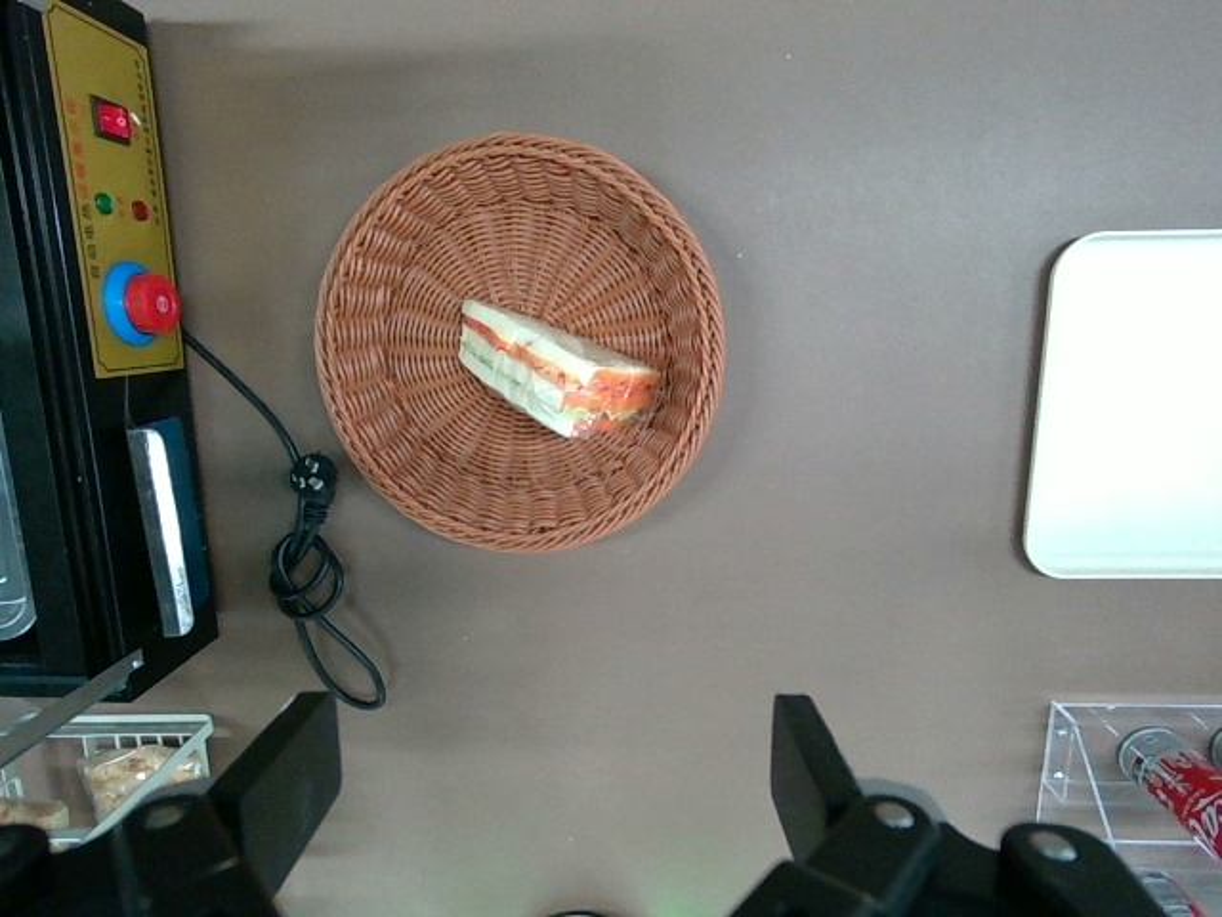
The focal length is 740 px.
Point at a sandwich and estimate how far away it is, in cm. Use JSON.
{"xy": [558, 369], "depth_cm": 46.5}
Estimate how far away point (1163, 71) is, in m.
0.52
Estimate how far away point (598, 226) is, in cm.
54.2
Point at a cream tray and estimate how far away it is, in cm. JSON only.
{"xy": [1137, 409], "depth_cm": 56.4}
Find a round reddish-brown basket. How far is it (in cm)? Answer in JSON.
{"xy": [403, 461], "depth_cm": 56.4}
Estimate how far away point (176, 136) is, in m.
0.56
